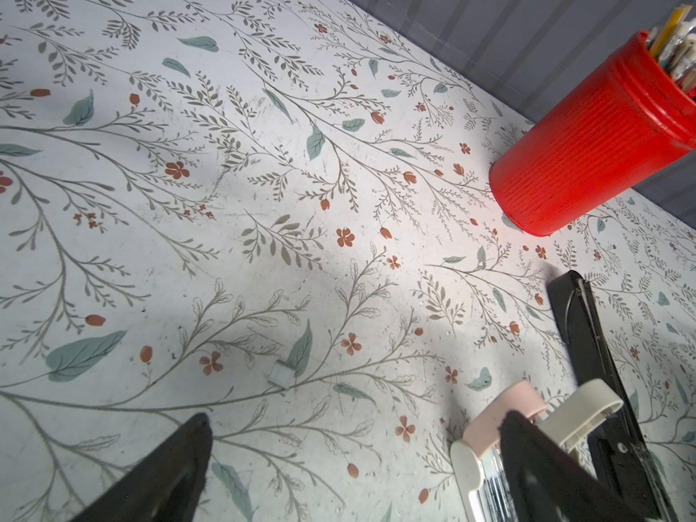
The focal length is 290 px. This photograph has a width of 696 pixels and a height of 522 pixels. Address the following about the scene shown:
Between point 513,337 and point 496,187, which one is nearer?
point 513,337

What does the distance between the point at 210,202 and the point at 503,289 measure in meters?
0.264

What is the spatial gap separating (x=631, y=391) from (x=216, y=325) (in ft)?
1.287

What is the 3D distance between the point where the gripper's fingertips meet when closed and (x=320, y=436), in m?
0.095

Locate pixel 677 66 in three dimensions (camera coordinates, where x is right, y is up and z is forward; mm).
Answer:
(230, 126, 198)

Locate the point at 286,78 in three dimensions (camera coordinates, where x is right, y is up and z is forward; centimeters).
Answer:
(-6.0, 16.6, 28.7)

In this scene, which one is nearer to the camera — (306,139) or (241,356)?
(241,356)

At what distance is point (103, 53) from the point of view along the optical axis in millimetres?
226

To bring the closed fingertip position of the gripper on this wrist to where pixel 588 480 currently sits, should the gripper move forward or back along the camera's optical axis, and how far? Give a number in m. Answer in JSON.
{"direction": "back", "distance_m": 0.029}

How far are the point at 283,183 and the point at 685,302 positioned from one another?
561mm

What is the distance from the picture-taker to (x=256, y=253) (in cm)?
20.6

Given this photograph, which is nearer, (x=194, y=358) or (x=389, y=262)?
(x=194, y=358)

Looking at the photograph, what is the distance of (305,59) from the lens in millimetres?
309

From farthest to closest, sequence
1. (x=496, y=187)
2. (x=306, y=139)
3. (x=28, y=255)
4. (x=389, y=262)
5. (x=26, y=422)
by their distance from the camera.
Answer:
(x=496, y=187), (x=306, y=139), (x=389, y=262), (x=28, y=255), (x=26, y=422)

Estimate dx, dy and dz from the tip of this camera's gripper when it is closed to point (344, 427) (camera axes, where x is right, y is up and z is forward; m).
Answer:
(-0.004, -0.045, 0.088)

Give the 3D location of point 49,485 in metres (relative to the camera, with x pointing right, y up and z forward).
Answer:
(-0.130, -0.092, 0.131)

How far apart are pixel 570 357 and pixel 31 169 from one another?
0.433m

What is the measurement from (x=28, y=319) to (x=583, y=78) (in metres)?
0.644

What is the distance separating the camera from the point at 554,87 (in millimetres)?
446

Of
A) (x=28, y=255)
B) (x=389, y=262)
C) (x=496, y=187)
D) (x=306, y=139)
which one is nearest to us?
(x=28, y=255)

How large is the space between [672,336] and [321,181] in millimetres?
463

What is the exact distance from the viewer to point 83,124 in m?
0.199

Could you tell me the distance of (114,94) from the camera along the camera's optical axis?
0.216 m

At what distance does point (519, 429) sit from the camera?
0.275 ft

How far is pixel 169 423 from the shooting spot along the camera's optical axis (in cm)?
15.3

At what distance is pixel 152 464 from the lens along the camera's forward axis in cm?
7.2

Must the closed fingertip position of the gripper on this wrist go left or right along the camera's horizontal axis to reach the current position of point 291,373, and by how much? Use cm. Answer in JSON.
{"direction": "left", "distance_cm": 3.7}
